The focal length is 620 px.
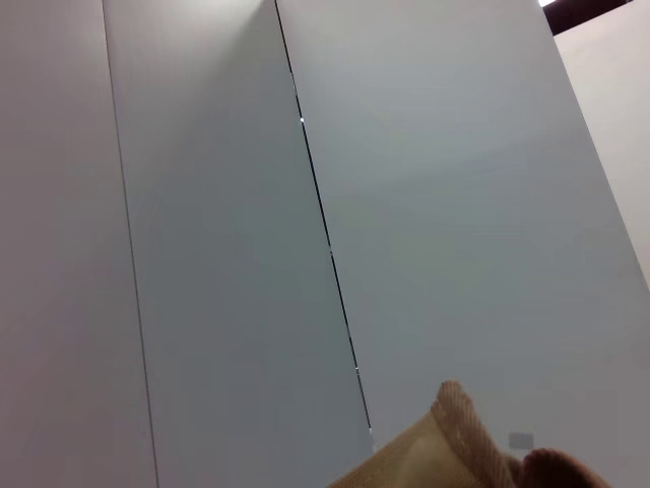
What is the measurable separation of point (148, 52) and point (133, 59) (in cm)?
3.4

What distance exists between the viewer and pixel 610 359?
0.79 m

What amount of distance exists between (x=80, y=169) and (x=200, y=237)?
0.17 m

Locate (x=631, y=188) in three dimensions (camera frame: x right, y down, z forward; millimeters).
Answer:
(855, -159, 1709)

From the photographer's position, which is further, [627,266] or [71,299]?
[627,266]

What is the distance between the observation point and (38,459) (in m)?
0.46

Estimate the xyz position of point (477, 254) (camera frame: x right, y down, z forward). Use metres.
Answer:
(0.226, 0.011, 0.878)

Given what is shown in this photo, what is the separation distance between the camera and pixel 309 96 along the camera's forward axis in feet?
3.38

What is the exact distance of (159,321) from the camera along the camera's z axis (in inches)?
23.93

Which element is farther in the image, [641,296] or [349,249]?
[349,249]

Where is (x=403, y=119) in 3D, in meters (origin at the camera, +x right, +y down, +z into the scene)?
(0.131, -0.196, 0.952)

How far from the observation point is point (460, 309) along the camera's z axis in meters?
0.88

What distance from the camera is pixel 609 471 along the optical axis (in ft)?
2.53

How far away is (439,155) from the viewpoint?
92.1 centimetres

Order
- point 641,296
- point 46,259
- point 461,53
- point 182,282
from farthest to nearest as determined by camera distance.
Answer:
1. point 461,53
2. point 641,296
3. point 182,282
4. point 46,259

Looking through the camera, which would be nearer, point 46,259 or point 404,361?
point 46,259

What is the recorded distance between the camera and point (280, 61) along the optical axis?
1024 mm

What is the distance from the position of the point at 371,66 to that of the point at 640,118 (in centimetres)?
109.0

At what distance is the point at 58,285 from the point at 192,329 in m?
0.16

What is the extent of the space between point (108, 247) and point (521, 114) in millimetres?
599

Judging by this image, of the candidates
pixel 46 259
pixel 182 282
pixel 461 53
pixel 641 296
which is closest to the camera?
pixel 46 259

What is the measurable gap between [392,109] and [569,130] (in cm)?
25.8

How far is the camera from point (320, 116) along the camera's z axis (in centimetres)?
101.6
